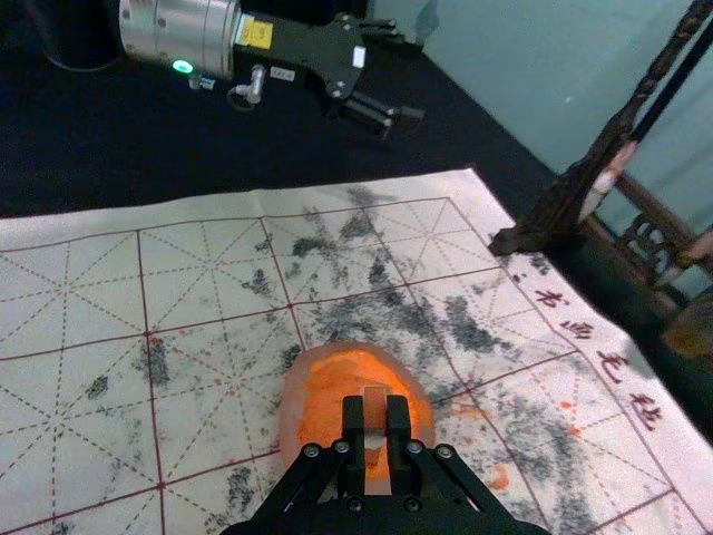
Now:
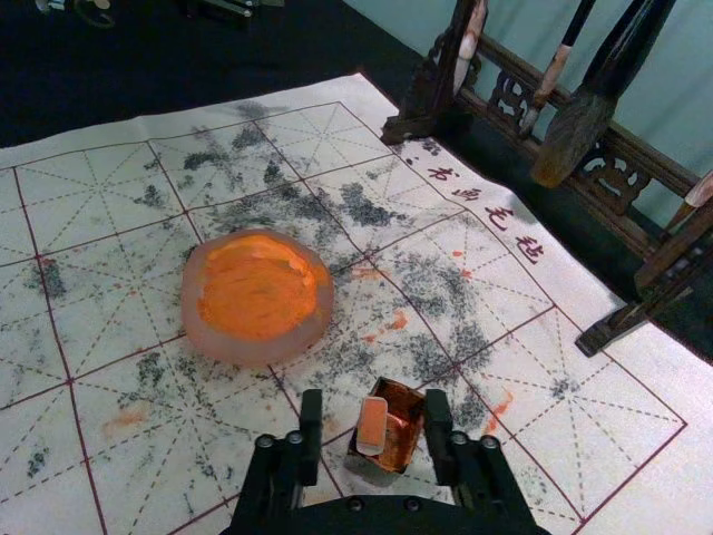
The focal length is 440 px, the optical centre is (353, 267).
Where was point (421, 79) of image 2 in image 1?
[545, 200]
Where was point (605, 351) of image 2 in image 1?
out of view
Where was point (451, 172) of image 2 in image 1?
[560, 298]
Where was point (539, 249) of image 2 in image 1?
[657, 412]
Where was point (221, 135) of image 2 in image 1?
[330, 220]
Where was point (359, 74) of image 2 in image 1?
[469, 169]
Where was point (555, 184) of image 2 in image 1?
[694, 355]
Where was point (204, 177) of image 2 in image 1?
[310, 267]
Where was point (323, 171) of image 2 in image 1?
[429, 277]
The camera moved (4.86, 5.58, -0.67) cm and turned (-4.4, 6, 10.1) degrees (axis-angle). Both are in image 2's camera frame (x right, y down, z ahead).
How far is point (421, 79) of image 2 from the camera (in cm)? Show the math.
In image 1: (545, 200)
Lens distortion: small
Without the rotation = (545, 200) rotated by (4.4, -6, -10.1) degrees = (478, 140)
Shift in y = 140 - 79 = 61 px
Pixels from centre = 140 - 267 = -127 px
Depth = (focal length * move down - pixels from centre * move ahead) / shift = (440 * 5.58 - (-127) * (-0.67)) / 61 = (2455.2 - 85.09) / 61 = 2370.11 / 61 = 38.9 cm
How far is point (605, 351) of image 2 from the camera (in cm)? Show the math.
In image 1: out of view, so can't triangulate
Estimated depth ≈ 28.9 cm
